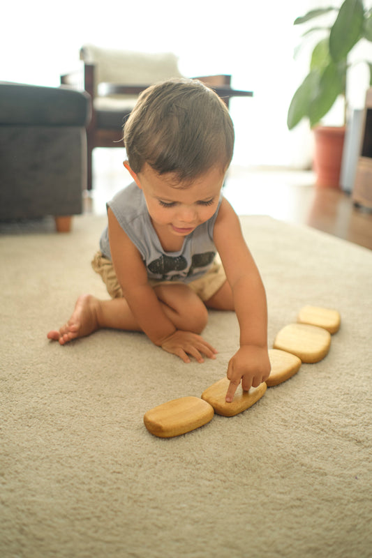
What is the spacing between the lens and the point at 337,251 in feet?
5.00

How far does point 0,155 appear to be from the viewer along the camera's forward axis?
5.10ft

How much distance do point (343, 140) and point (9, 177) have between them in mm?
2305

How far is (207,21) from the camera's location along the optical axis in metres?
3.47

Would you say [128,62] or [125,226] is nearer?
[125,226]

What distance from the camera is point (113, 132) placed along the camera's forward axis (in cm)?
239

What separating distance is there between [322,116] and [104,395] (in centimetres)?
201

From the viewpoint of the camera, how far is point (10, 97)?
150 cm

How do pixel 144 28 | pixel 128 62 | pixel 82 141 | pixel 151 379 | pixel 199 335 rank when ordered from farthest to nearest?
pixel 144 28, pixel 128 62, pixel 82 141, pixel 199 335, pixel 151 379

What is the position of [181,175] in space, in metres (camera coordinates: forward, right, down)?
(0.62, -0.01, -0.14)

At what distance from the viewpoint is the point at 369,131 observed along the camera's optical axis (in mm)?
2336

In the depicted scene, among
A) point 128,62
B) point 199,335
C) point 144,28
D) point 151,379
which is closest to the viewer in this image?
point 151,379

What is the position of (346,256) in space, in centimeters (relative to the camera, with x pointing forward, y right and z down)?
(147, 50, -7)

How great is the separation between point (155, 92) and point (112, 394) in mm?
442

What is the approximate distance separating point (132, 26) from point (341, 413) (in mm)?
3325

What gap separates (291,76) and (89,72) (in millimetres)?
2103

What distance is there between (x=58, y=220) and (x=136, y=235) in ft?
3.03

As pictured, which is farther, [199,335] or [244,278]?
[199,335]

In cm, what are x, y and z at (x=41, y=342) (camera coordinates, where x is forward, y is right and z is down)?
(87, -27, 12)

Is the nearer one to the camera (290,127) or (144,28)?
(290,127)

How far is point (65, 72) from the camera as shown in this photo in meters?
3.15

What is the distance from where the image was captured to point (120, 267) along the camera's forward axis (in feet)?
2.79

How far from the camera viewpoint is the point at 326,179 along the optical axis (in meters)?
3.25
